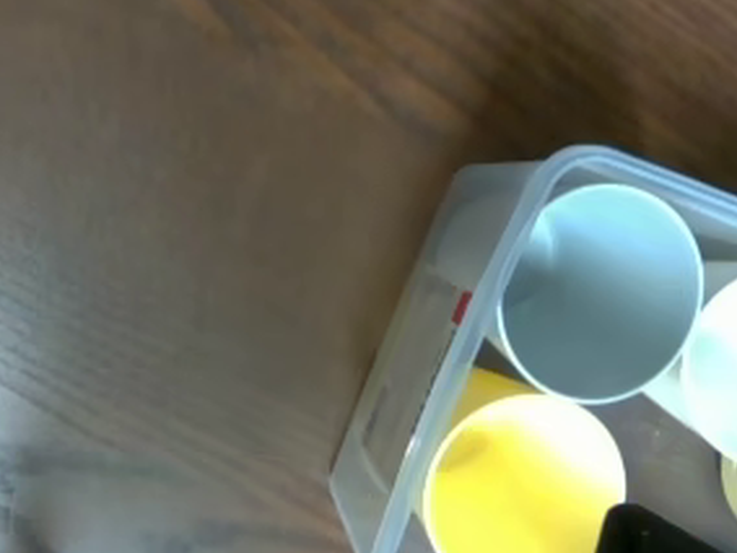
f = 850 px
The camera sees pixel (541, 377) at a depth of 0.32 metres.
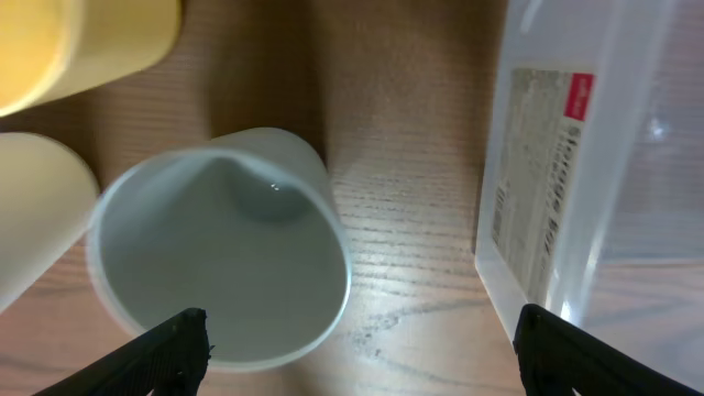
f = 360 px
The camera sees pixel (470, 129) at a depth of 0.18 metres.
